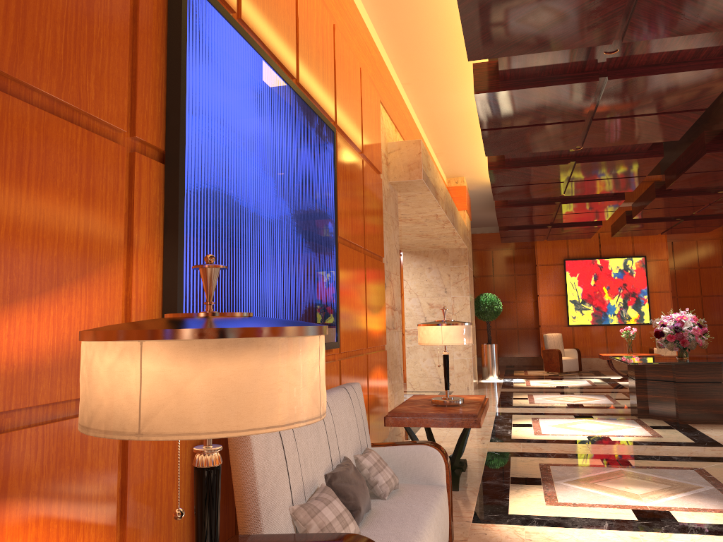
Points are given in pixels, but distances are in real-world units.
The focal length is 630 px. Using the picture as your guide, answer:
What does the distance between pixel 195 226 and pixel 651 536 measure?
324 centimetres

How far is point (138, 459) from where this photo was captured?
6.36 ft

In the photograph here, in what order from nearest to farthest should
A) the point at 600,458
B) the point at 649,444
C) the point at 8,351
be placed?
the point at 8,351, the point at 600,458, the point at 649,444

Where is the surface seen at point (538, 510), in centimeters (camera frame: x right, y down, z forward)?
(120, 179, 423)

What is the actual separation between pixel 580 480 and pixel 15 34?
16.3 ft

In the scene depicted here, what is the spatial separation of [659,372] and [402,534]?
253 inches

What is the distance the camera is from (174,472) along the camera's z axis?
214cm

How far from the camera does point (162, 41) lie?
2.21m

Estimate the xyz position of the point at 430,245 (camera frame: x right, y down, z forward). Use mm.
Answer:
(1301, -1, 11820)

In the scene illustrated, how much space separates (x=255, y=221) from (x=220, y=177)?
14.3 inches

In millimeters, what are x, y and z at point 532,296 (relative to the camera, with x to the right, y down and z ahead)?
(5078, 1507, 18556)

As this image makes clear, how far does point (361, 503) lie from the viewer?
109 inches

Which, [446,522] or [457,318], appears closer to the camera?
[446,522]

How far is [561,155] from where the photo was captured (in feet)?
26.3

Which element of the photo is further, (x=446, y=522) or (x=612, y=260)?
(x=612, y=260)

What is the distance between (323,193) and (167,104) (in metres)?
1.72

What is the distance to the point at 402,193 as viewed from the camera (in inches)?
277

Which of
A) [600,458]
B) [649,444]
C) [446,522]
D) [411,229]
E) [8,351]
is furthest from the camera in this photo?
[411,229]

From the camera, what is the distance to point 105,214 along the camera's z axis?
1845 mm

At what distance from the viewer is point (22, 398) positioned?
59.1 inches

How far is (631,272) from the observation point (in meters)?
15.9

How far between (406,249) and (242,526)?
33.6ft

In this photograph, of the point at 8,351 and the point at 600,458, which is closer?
the point at 8,351
